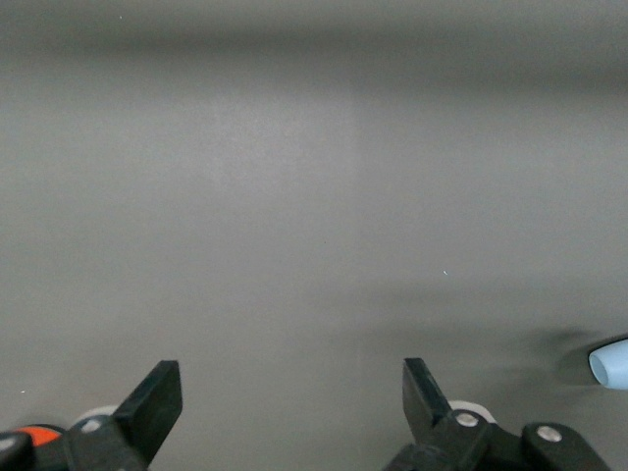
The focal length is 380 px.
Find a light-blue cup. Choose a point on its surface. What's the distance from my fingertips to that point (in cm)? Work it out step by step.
Where the fingertips would meet: pixel (293, 383), depth ≈ 16.4 cm
Light-blue cup: pixel (609, 360), depth ≈ 53.3 cm
Ahead = object depth − fingertip depth = 53.3 − 16.4 = 36.9 cm
Right of the fingertips ≈ 42.4 cm
Down from the fingertips ≈ 10.9 cm
Total distance = √(ahead² + right² + down²) = √(36.9² + 42.4² + 10.9²) = 57.3 cm
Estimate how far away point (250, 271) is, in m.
0.597
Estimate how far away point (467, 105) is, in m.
0.558
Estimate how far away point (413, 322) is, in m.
0.599
